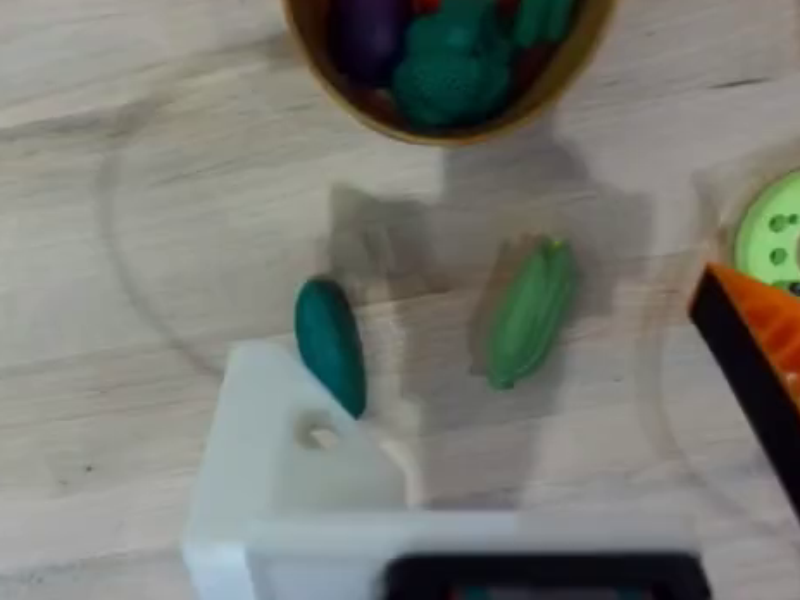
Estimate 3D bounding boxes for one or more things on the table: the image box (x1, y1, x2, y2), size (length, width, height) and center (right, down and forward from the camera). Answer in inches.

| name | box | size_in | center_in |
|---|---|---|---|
| dark green toy cucumber | [488, 240, 576, 390] | [3.5, 1.3, 1.2] | [3.0, 0.3, 14.4] |

